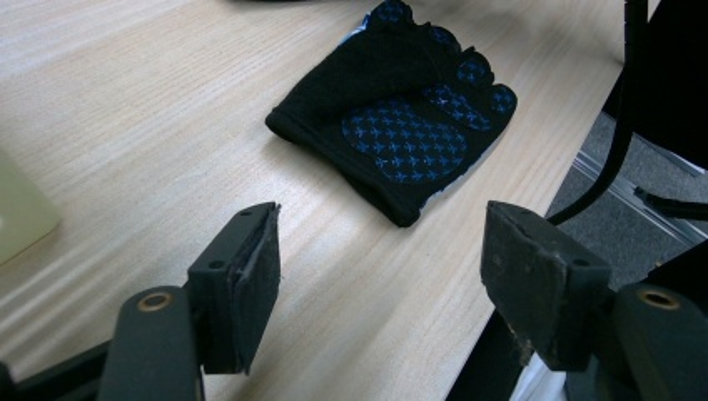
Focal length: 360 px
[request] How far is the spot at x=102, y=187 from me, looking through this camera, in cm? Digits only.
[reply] 12.1
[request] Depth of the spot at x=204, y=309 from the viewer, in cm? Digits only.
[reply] 6.6
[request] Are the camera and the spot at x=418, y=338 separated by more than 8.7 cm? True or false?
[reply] True.
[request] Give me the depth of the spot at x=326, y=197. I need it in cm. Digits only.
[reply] 14.0
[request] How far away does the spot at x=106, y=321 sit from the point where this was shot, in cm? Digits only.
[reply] 10.4
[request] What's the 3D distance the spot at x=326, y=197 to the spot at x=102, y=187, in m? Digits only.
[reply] 0.077
